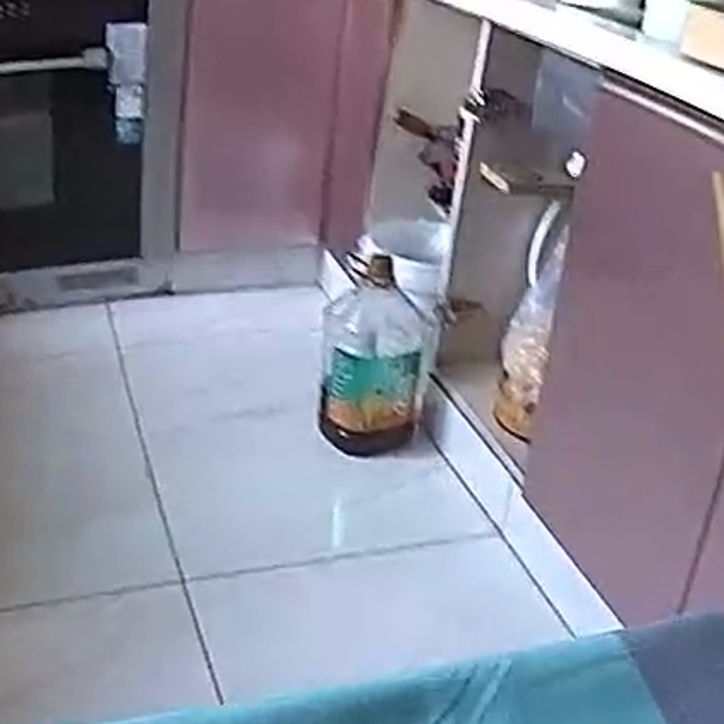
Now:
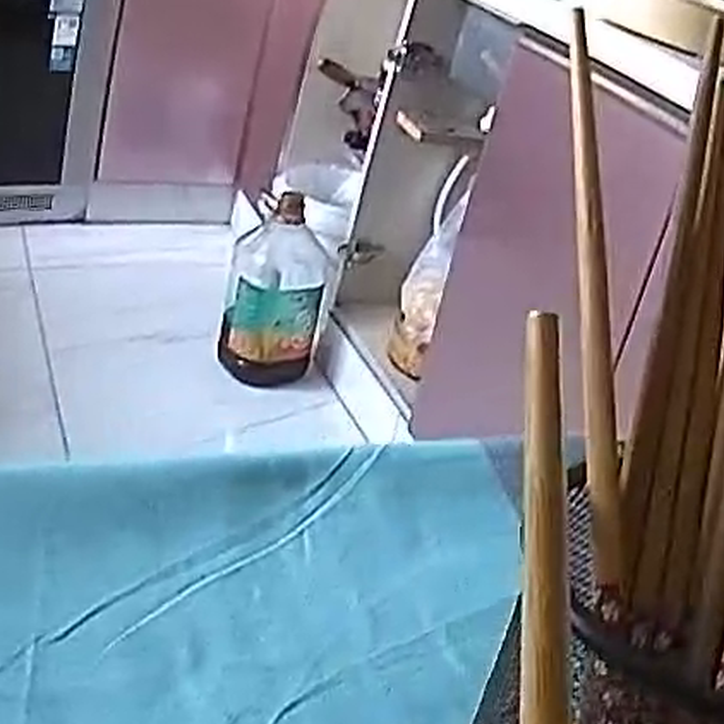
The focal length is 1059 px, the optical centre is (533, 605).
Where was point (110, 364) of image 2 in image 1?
[208, 444]
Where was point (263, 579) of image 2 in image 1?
out of view
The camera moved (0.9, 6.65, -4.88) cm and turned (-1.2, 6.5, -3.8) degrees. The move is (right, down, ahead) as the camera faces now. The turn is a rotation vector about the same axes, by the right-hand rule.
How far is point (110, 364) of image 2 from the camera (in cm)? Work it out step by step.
In image 1: (208, 444)
Lens distortion: too large to triangulate
Depth by eye ≈ 171.0 cm
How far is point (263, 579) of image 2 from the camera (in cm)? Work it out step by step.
In image 1: out of view, so can't triangulate
Depth by eye ≈ 32.4 cm
